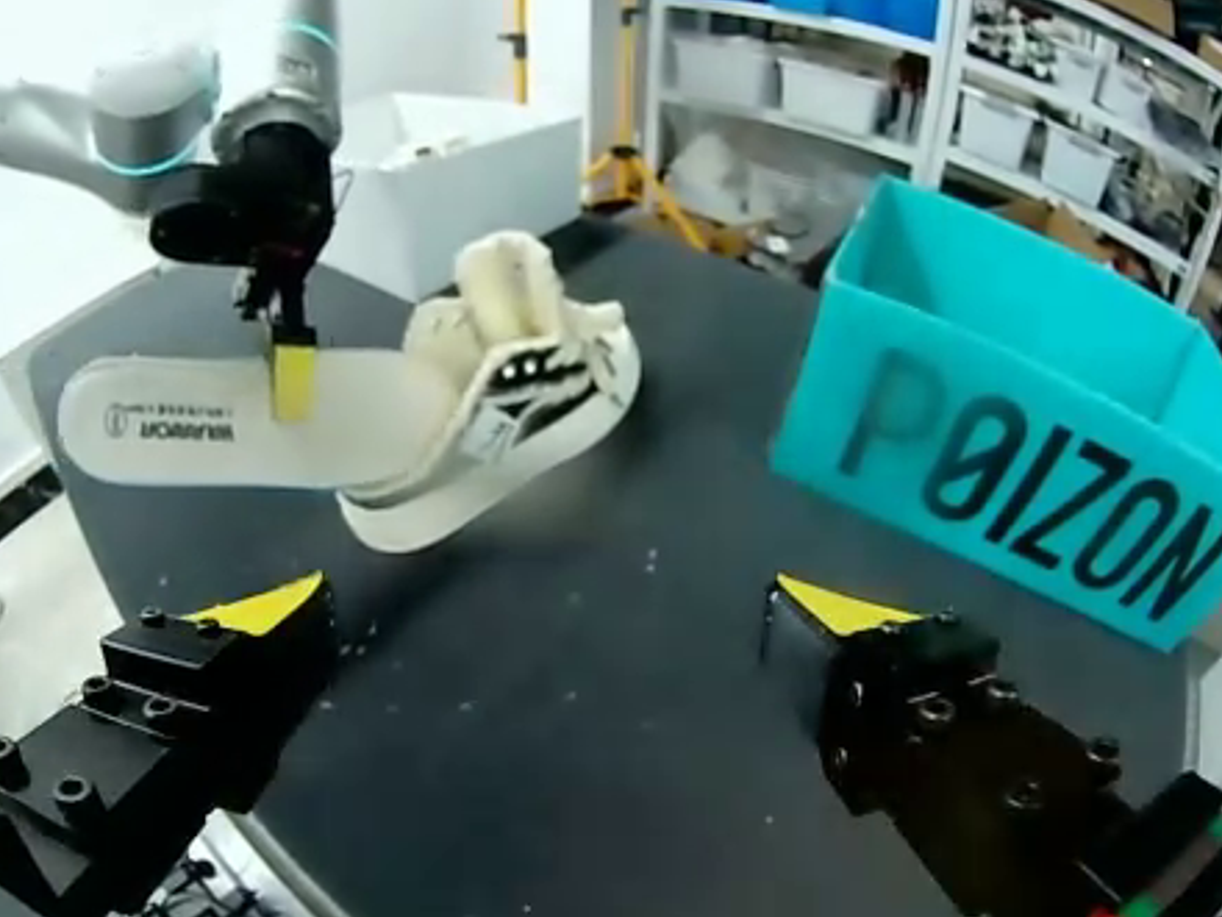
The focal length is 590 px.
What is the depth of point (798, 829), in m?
0.21
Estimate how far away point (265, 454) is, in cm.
28.2
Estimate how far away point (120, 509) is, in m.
0.36
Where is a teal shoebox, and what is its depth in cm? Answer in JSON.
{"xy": [1001, 398], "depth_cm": 26.4}
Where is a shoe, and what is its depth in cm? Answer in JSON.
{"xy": [542, 365], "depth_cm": 37.1}
